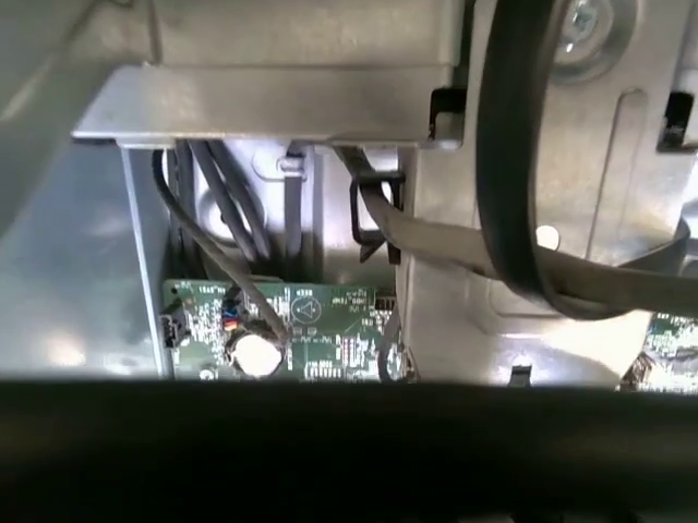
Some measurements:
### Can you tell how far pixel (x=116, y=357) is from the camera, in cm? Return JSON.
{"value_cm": 15.2}

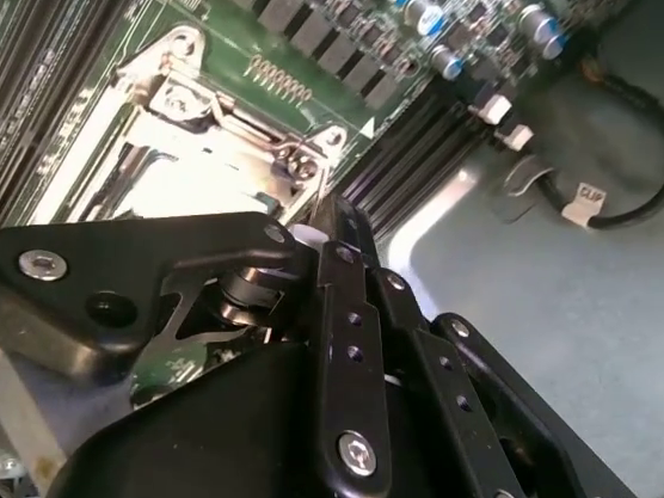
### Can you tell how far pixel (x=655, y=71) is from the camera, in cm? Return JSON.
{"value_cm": 15.0}

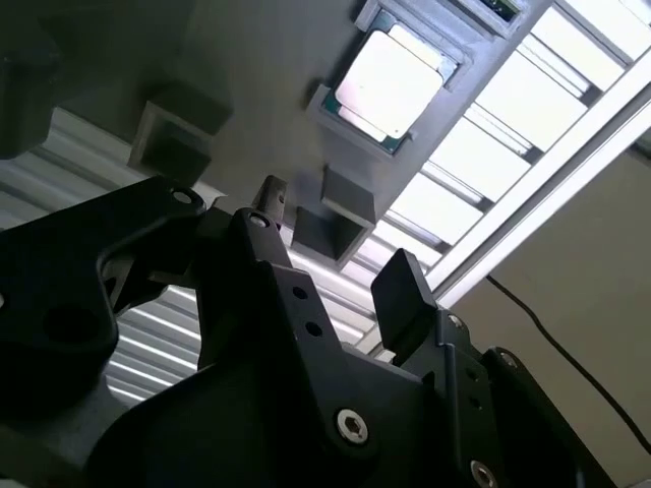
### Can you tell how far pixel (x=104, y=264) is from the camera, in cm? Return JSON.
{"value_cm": 7.4}

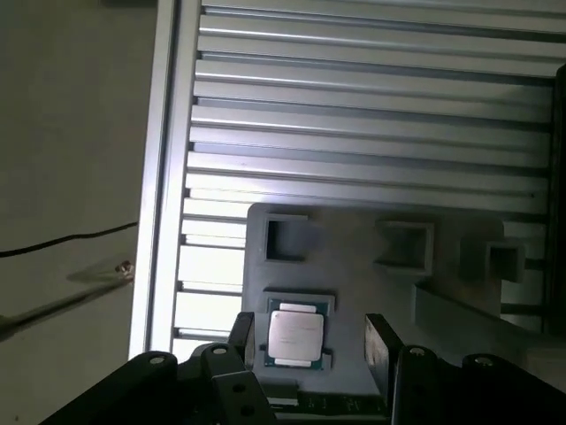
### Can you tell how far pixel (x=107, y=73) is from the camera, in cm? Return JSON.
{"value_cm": 114.2}

